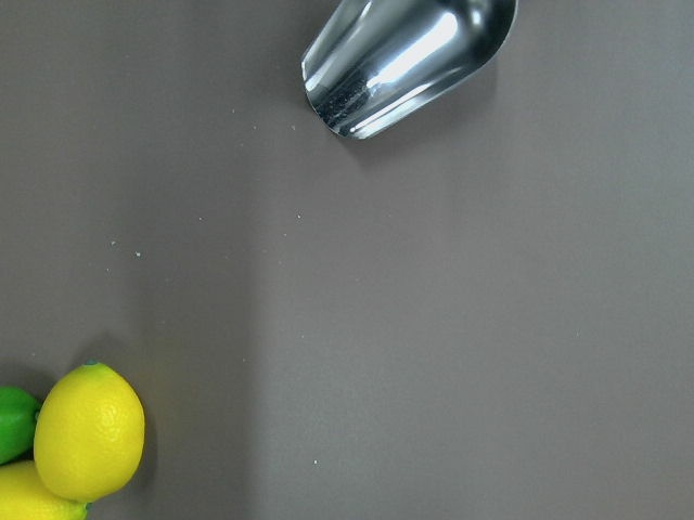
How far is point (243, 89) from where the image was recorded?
354 millimetres

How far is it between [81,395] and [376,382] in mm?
197

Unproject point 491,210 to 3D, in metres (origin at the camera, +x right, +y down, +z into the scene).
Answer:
(0.102, -0.034, 0.358)

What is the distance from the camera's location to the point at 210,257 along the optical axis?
36.1 cm

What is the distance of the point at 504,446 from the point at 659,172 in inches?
8.95

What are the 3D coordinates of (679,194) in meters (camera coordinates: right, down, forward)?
(0.236, -0.046, 0.357)

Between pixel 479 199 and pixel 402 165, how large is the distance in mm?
60

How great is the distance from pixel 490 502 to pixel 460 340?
0.125m

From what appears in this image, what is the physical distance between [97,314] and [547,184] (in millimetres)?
337

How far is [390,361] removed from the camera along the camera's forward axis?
366 mm

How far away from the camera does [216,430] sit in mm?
370

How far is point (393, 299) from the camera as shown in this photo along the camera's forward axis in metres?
0.363

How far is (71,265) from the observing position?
14.24 inches

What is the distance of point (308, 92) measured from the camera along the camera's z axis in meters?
0.342

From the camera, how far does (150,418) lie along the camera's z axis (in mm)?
369

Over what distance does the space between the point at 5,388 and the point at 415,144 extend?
337 millimetres

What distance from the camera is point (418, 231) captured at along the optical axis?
1.179 feet

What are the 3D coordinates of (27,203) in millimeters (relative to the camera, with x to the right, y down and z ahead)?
(-230, -40, 359)
